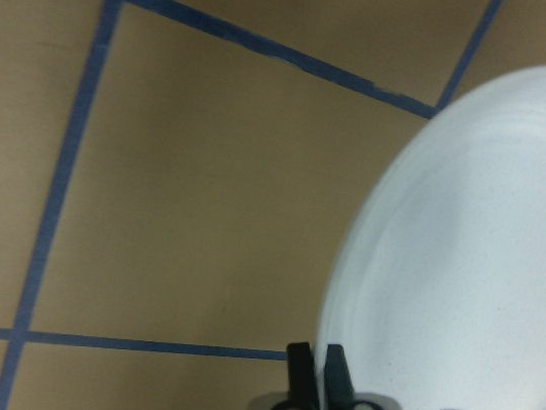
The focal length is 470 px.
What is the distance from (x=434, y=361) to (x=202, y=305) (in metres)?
0.204

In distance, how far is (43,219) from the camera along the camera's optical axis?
296 millimetres

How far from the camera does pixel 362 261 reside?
18.7cm

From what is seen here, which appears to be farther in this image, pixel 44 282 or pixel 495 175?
pixel 44 282

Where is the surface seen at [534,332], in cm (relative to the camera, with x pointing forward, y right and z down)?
(21.8, 12.3, 6.0)

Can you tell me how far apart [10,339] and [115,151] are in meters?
0.156

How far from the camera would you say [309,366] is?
14.1 cm

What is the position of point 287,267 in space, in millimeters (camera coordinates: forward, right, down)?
(375, 11, 50)

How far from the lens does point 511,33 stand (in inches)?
13.55

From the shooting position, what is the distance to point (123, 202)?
0.309m

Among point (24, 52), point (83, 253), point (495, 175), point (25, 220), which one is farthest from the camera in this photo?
point (83, 253)

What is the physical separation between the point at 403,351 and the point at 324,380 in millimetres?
77

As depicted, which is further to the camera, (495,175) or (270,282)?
(270,282)

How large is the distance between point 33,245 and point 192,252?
0.338ft

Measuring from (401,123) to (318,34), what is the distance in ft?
0.314

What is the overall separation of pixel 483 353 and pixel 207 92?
212mm

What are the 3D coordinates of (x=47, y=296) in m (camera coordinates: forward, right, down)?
(0.321, -0.154, 0.062)

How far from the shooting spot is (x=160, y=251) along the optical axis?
1.094 feet

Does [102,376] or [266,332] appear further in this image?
[266,332]

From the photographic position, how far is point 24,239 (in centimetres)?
29.9

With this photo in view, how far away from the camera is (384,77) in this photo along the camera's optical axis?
328mm

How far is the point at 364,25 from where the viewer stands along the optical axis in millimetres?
307

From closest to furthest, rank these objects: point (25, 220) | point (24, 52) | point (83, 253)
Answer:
1. point (24, 52)
2. point (25, 220)
3. point (83, 253)
